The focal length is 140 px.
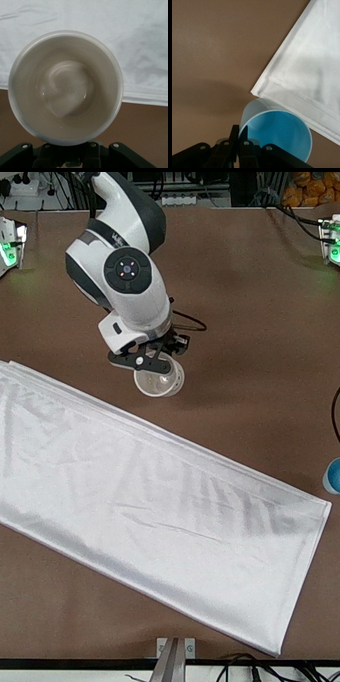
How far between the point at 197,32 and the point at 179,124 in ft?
0.63

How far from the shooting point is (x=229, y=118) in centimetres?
28.5

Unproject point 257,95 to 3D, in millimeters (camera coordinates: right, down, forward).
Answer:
(3, 24, 277)

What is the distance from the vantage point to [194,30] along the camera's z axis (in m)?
0.25

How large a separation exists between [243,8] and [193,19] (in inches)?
3.75

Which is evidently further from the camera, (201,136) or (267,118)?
(201,136)

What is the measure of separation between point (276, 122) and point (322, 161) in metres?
0.21

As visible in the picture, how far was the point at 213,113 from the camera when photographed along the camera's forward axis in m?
0.28

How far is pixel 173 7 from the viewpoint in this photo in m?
0.24

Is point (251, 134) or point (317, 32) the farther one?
point (317, 32)

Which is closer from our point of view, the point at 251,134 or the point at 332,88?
the point at 251,134

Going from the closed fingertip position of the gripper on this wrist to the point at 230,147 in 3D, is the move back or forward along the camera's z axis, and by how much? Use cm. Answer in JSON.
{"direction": "back", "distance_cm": 5.3}

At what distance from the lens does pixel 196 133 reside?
28.5 centimetres

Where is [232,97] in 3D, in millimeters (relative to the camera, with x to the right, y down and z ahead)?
(-48, 27, 279)

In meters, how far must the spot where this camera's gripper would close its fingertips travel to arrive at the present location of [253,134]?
0.05

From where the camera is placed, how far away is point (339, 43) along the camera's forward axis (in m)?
0.27

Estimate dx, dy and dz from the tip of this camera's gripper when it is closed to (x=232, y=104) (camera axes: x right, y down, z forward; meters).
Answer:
(-0.030, -0.021, 0.118)

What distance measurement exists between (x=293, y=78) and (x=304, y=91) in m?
0.04

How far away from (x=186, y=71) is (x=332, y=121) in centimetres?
32.0

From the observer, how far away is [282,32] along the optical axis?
0.27 meters

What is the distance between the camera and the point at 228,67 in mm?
269

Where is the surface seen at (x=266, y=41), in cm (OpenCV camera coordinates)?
(2.0, -8.3, 26.8)

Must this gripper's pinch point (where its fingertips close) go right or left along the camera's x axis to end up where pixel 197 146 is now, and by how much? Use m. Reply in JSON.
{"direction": "left", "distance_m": 0.029}

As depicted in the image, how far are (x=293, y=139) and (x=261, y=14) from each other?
224 millimetres

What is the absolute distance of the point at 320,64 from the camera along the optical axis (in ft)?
0.92
